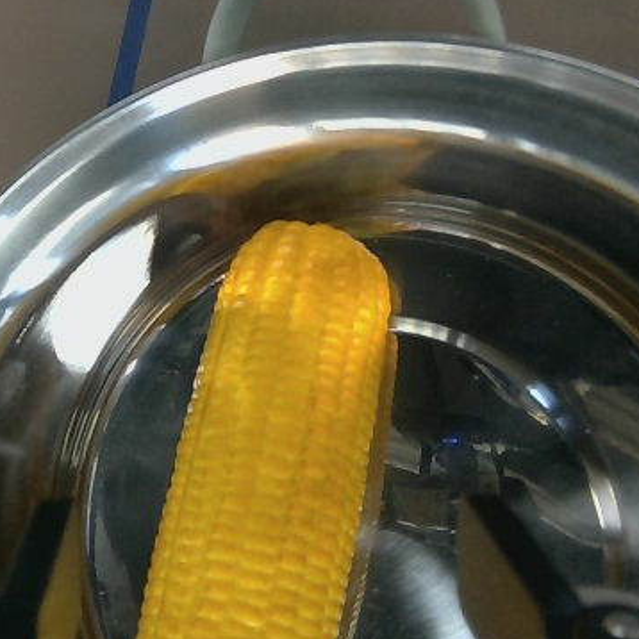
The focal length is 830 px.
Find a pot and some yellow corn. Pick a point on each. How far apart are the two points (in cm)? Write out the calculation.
Pot: at (561, 216), depth: about 19.5 cm
Yellow corn: at (252, 559), depth: about 20.0 cm
Offset in the image plane: about 11.0 cm
Depth offset = 20.0 - 19.5 = 0.5 cm
Distance = sqrt(offset in the image plane^2 + depth offset^2) = sqrt(11.0^2 + 0.5^2) = 11.0 cm
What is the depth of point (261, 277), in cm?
21.5
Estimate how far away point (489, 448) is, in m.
0.240
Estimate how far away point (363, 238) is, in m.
0.231
